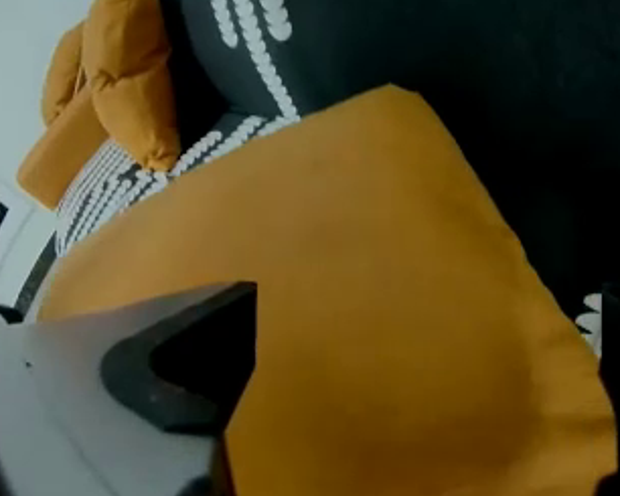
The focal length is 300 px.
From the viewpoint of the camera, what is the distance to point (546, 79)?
0.493 ft

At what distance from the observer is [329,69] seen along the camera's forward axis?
30.7cm

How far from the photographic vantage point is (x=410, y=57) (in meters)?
0.22

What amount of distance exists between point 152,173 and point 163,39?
252 mm

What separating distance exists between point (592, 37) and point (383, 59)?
185 millimetres

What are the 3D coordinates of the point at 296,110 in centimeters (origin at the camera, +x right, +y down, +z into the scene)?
(-2.8, -19.7, 43.2)

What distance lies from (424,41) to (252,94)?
36.1cm

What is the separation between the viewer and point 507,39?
0.484 ft

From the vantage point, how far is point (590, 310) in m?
0.17

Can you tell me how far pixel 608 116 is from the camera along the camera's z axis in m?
0.14

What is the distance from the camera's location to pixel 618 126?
0.14 m

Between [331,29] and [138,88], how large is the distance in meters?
0.42

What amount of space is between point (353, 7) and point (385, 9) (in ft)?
0.12

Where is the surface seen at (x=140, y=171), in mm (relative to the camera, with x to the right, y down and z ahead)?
(-352, -133, 629)

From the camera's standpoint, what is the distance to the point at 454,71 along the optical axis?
0.660ft

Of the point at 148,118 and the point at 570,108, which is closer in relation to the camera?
the point at 570,108

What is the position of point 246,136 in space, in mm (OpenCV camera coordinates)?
(-122, -191, 549)

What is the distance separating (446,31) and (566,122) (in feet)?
0.41

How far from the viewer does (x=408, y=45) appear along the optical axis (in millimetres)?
212
